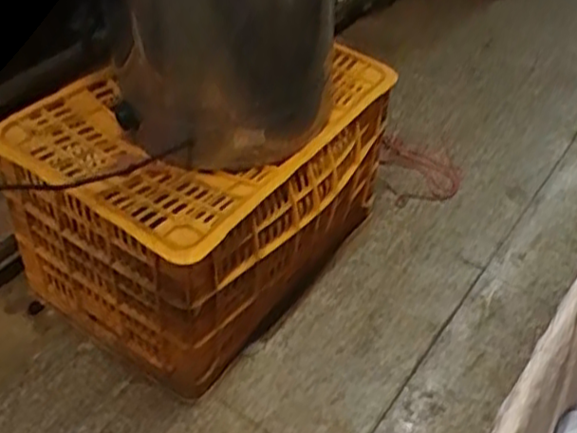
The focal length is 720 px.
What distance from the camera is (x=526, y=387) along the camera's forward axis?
839 mm

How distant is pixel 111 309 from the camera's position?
131.6 cm

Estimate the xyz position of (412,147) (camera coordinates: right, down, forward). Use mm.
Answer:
(319, -177, 1833)

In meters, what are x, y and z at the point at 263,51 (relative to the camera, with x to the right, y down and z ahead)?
(-0.038, -0.253, 1.104)

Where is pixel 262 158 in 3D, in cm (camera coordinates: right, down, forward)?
(-4.4, -10.0, 122.9)

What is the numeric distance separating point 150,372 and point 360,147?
0.58 meters

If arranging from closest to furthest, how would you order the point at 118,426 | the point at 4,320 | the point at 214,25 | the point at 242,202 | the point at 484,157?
1. the point at 214,25
2. the point at 242,202
3. the point at 118,426
4. the point at 4,320
5. the point at 484,157

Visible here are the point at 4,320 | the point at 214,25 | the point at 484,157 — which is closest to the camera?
the point at 214,25

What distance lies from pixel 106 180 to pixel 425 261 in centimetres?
77.3

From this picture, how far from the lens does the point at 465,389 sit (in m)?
1.42

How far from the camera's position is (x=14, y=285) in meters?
1.50

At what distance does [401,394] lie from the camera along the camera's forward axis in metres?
1.40

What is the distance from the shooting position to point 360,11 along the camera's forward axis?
2.10m

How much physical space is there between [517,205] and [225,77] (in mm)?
907

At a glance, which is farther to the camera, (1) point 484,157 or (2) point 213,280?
(1) point 484,157

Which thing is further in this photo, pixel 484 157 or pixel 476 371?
pixel 484 157

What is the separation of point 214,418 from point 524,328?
2.166 ft

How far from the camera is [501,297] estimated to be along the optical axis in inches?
59.76

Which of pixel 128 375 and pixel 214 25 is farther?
pixel 128 375

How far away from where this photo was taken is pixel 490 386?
56.24 inches

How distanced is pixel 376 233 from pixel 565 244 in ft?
1.56

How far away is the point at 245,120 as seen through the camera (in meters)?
1.16

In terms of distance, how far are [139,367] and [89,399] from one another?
103 mm
